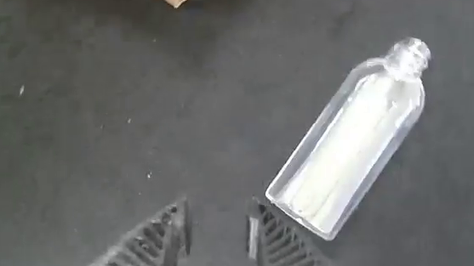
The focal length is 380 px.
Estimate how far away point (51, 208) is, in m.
0.22
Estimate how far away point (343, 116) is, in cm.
23.7
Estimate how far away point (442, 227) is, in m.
0.25
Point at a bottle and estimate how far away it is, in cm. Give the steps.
Pixel: (365, 121)
Edge pixels: (296, 219), (422, 42)
Size in pixels = √((422 − 296)² + (219 − 42)²) = 217 px
True size ≈ 13.7 cm
Distance from the camera = focal length × true size / size in pixels = 380 × 13.7 / 217 = 24.0 cm
